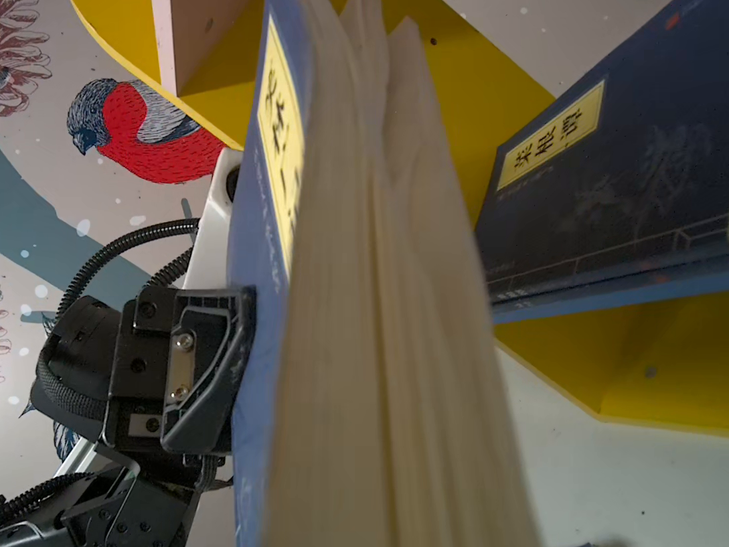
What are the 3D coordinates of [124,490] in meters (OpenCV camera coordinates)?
(-0.140, 0.118, 0.240)

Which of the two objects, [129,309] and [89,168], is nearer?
[129,309]

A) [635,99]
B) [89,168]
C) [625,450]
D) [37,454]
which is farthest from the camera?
[89,168]

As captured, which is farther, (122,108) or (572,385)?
(122,108)

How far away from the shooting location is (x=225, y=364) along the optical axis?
14.5 centimetres

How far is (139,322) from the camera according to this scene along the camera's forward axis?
0.190m

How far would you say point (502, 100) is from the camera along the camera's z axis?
0.394 m

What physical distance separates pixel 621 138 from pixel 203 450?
0.240 meters

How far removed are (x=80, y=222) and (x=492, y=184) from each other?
574mm

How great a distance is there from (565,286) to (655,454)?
0.172m

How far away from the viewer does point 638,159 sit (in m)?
0.228

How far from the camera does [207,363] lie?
18.2 cm

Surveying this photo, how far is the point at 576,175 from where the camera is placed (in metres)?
0.268

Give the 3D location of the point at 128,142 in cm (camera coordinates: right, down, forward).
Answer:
(-36.3, -18.6, 66.2)

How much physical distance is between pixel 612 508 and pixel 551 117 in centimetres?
25.6

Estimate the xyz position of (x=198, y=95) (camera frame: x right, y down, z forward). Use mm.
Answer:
(-115, -114, 305)

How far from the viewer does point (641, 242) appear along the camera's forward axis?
0.207 meters

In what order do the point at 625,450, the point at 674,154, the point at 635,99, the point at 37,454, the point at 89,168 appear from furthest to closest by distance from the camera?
the point at 89,168, the point at 37,454, the point at 625,450, the point at 635,99, the point at 674,154

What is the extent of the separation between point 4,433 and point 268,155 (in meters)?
0.670

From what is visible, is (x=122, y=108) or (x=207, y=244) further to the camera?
(x=122, y=108)

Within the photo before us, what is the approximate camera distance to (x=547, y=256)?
10.35 inches

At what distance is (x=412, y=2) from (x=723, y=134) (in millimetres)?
261

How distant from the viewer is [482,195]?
14.63 inches
